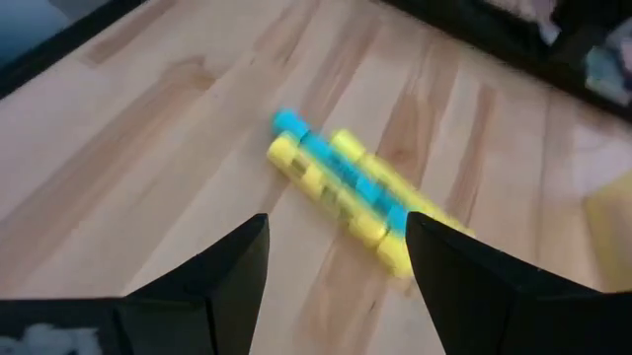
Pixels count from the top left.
depth to the point at 117,237	18.2 cm.
depth reading for the point at 307,197	22.0 cm.
the point at 452,247 or the point at 261,200 nearer camera	The point at 452,247.
